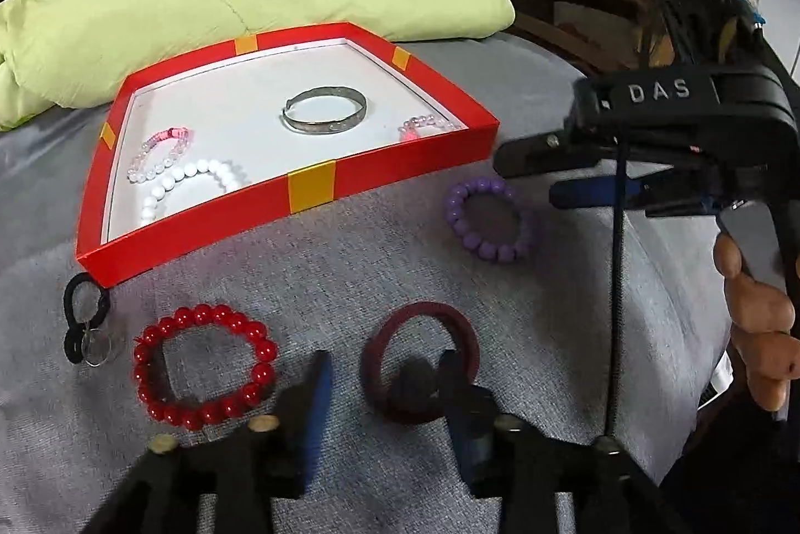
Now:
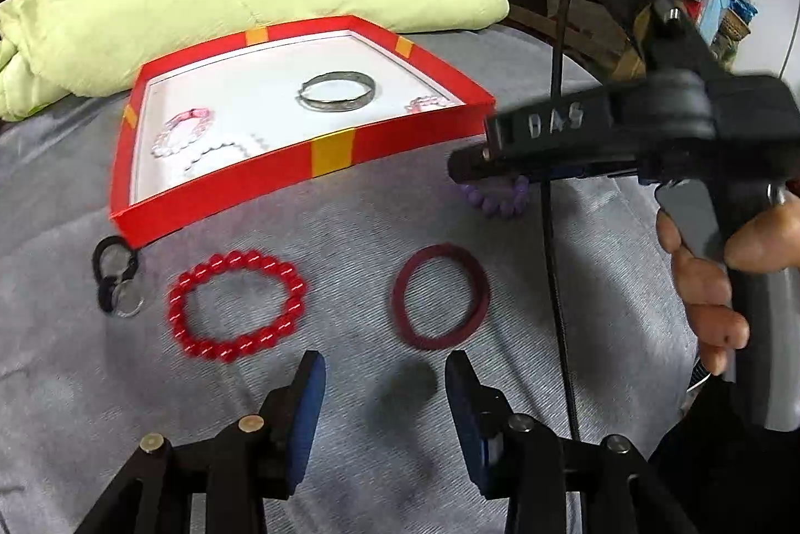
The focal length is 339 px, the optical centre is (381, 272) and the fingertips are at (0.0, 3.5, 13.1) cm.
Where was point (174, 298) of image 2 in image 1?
[140, 353]
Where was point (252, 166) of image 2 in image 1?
[226, 202]
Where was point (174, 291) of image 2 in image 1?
[140, 346]
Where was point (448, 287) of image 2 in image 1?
[433, 352]
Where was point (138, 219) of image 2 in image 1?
[107, 259]
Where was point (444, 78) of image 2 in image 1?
[443, 95]
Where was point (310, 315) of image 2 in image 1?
[280, 381]
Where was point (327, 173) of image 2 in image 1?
[307, 209]
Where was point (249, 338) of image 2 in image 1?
[215, 405]
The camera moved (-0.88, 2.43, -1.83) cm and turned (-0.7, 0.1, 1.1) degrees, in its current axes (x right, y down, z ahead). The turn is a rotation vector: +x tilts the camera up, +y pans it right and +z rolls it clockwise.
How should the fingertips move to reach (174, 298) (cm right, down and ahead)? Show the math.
Same point in image 1: (140, 353)
Lens distortion: too large to triangulate
Depth by eye ≈ 13.6 cm
Right of the camera ≈ -9.6 cm
Down from the camera ≈ 1.2 cm
Offset = (right, down, depth) − fingertips = (-9.6, 1.2, 13.6) − (0.0, 3.5, 13.1) = (-9.6, -2.3, 0.5) cm
If I closed now, would that point be between the fingertips? no
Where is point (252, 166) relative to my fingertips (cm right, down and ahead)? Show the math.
Same point in image 1: (226, 202)
Lens distortion: too large to triangulate
Depth by eye ≈ 16.5 cm
Right of the camera ≈ -6.9 cm
Down from the camera ≈ -5.7 cm
Offset = (right, down, depth) − fingertips = (-6.9, -5.7, 16.5) − (0.0, 3.5, 13.1) = (-6.9, -9.2, 3.4) cm
If I closed now, would that point be between the fingertips? no
